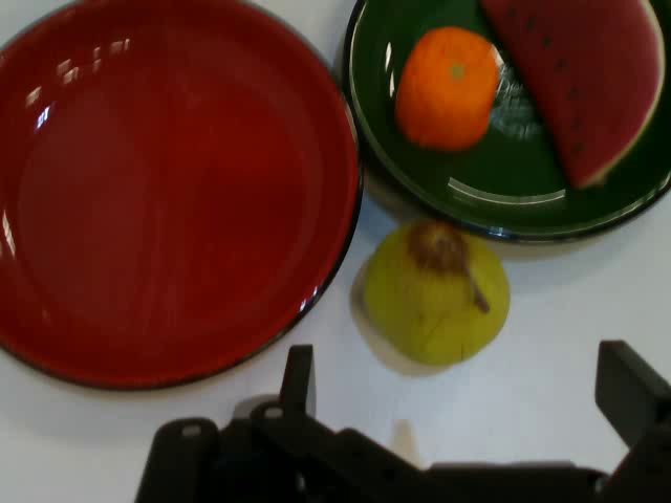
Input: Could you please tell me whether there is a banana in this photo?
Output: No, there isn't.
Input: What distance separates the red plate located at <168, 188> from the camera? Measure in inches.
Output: 15.5 inches
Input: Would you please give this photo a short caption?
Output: Fruit and two plates near a gripper
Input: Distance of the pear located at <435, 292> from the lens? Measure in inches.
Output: 12.0 inches
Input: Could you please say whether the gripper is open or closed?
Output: The gripper is open, with its fingers spread apart.
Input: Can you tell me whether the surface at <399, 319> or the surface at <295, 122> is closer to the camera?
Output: the surface at <399, 319>
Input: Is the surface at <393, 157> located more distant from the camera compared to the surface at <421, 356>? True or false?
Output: true
